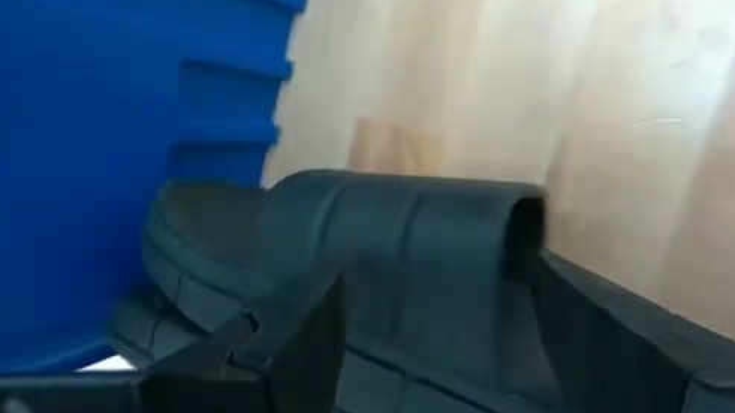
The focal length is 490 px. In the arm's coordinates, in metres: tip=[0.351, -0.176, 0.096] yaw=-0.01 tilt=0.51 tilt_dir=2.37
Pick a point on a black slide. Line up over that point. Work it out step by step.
Black slide: at (394, 234)
Going straight down, the gripper lands at: (450, 267)
Gap right in the image: about -0.015 m
Gap up in the image: about 0.007 m
Image right, in the arm's axes = (cos(yaw), sin(yaw)) = (cos(-0.01), sin(-0.01)) = (1.000, -0.010)
Image up, in the arm's axes = (-sin(yaw), cos(yaw)) = (0.010, 1.000)
Move = gap right * image right + gap up * image up = -0.015 * (1.000, -0.010) + 0.007 * (0.010, 1.000) = (-0.015, 0.007) m
Goal = tip + move = (0.351, -0.176) + (-0.015, 0.007) = (0.336, -0.169) m
Distance to move = sqrt((-0.015)^2 + 0.007^2) = 0.017 m
Lined up before the move (within 0.02 m)? 0.017 < 0.02, so yes
